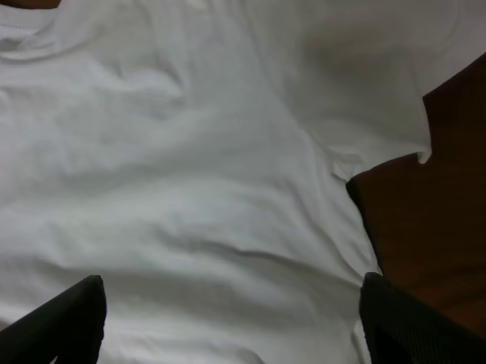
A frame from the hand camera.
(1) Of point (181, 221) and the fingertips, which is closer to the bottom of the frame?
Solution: The fingertips are closer to the bottom edge than point (181, 221).
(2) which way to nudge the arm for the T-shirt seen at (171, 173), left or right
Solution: The T-shirt seen at (171, 173)? left.
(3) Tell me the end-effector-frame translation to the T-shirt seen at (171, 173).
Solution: It's 1.9in left, 1.4in down and 6.8in forward in the gripper's frame.
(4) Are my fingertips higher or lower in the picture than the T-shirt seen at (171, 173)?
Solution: The fingertips are lower in the picture.
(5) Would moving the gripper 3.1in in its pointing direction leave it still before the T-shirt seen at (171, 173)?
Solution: yes
